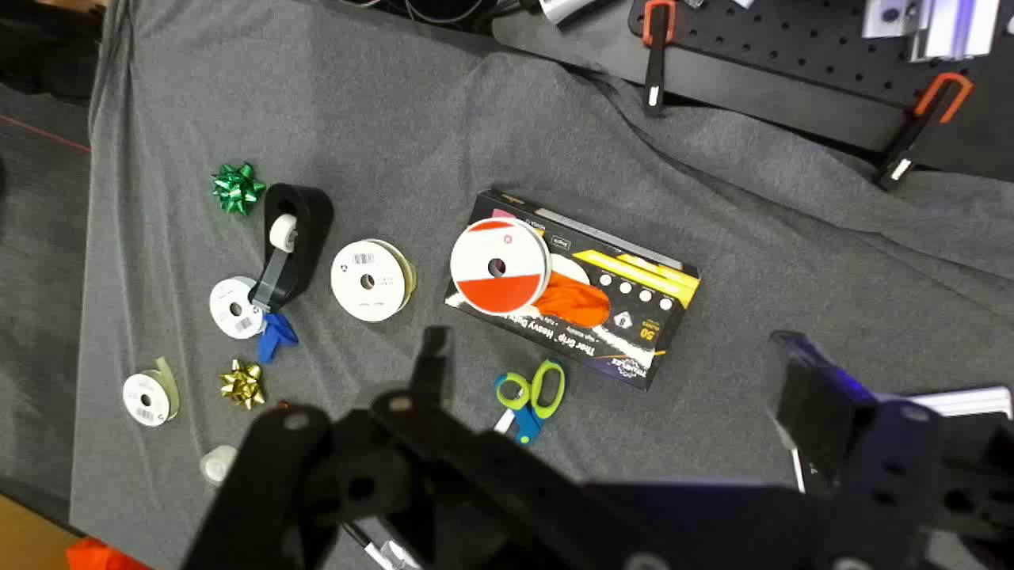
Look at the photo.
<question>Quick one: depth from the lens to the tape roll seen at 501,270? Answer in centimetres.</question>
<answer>Around 60.5 cm</answer>
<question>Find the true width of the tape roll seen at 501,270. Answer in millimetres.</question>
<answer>Around 106 mm</answer>
